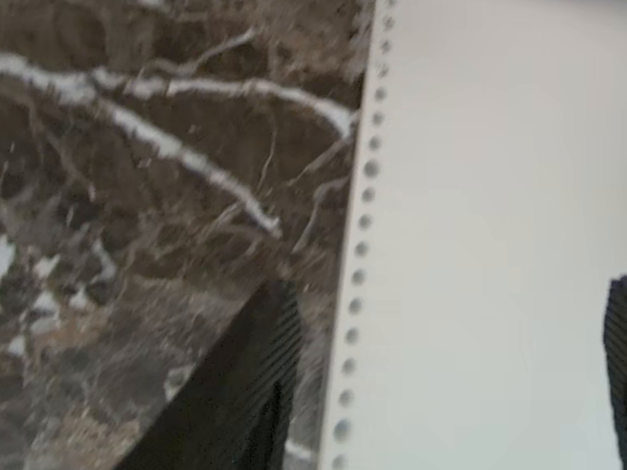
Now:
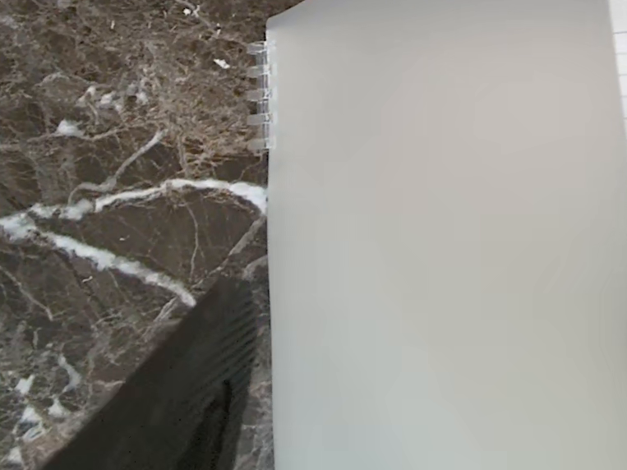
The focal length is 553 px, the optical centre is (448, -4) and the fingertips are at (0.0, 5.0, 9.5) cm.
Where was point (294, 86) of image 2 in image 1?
[420, 32]
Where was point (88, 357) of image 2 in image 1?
[129, 248]
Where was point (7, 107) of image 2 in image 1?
out of view
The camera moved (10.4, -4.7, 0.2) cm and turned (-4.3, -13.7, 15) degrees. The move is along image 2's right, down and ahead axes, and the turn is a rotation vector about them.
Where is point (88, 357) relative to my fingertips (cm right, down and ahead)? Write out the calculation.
Same point in image 1: (129, 248)
Lens distortion: small
Corrected for the turn = (129, 248) rotated by (4.3, 13.7, -15) degrees = (352, 230)
Parallax in x = 352 − 88 = 264 px
Pixels from centre = 352 − 448 = -96 px
Depth = (focal length × move right − pixels from centre × move ahead) ÷ parallax = (553 × 10.4 − (-96) × 0.2) ÷ 264 = (5751.2 − (-19.2)) ÷ 264 = 5770.4 ÷ 264 = 21.9 cm
Right of the camera ≈ -14.3 cm
Down from the camera ≈ 13.4 cm
Offset = (right, down, depth) − fingertips = (-14.3, 13.4, 21.9) − (0.0, 5.0, 9.5) = (-14.3, 8.4, 12.4) cm
Is that point where the fingertips would close? no
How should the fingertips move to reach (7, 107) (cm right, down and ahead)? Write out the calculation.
Same point in image 1: out of view, so can't triangulate
Estimated depth ≈ 24.0 cm
Right of the camera ≈ -19.2 cm
Down from the camera ≈ 4.5 cm
Offset = (right, down, depth) − fingertips = (-19.2, 4.5, 24.0) − (0.0, 5.0, 9.5) = (-19.2, -0.5, 14.5) cm
Is that point where the fingertips would close? no
